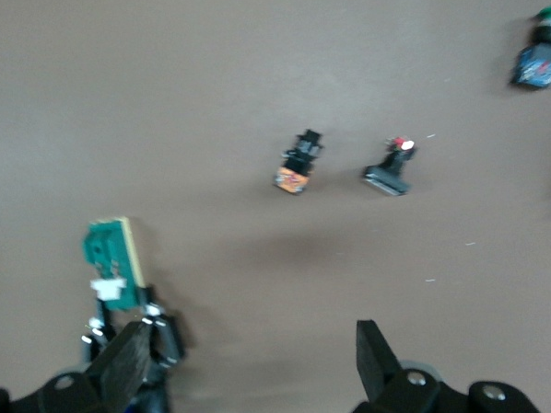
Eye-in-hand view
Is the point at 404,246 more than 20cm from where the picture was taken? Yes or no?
yes

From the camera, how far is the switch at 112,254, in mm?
441mm

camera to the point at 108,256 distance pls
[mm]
443mm

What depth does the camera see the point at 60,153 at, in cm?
47.0cm

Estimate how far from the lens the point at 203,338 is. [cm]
50.3cm

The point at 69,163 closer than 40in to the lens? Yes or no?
yes

